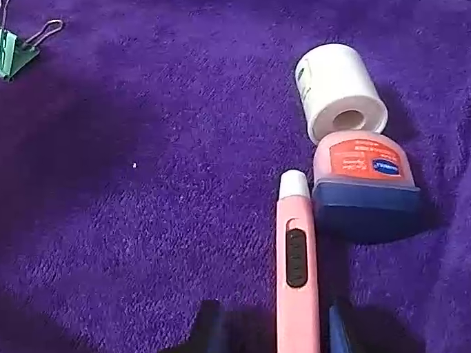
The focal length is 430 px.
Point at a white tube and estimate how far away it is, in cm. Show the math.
Position in the image: (337, 89)
Opposite edges: (300, 101), (373, 83)
Size in the image = sqrt((373 - 300)**2 + (101 - 83)**2) = 75 px
Actual size ~ 2.7 cm
Distance = focal length * actual size / size in the image = 430 * 2.7 / 75 = 15.5 cm
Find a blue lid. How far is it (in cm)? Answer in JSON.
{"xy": [365, 193], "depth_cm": 12.9}
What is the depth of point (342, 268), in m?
0.139
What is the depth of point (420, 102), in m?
0.174
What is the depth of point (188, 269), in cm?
14.0
